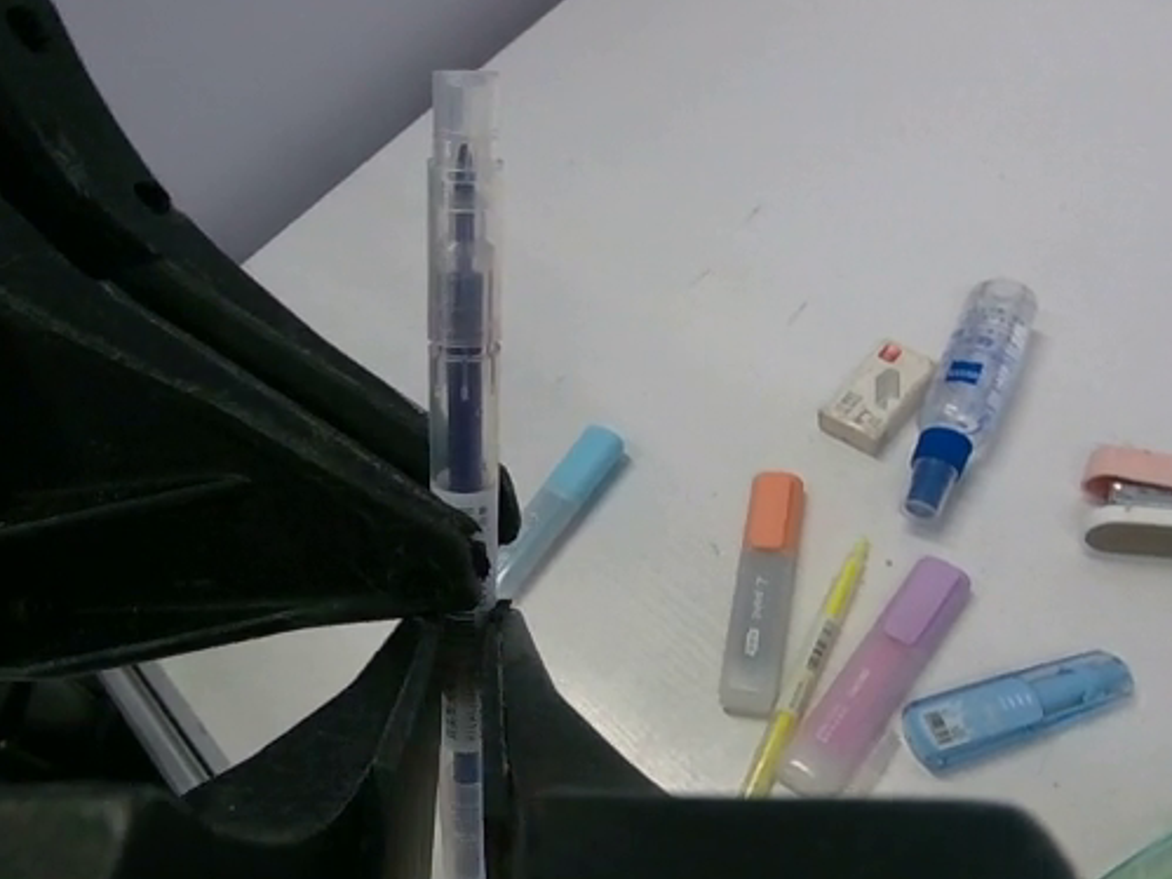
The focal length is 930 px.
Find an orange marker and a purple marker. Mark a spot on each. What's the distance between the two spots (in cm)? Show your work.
Orange marker: at (759, 591), depth ≈ 40.7 cm
Purple marker: at (879, 671), depth ≈ 37.3 cm
Difference in the image plane ≈ 4.9 cm
Depth difference = 40.7 - 37.3 = 3.4 cm
Distance = √(difference in the image plane² + depth difference²) = √(4.9² + 3.4²) = 6.0 cm
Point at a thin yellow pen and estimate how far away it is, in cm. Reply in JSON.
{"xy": [809, 659], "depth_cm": 39.0}
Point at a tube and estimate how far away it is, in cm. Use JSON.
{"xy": [961, 391], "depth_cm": 41.2}
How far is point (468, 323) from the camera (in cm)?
12.4
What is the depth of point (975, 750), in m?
0.350
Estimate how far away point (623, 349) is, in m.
0.524
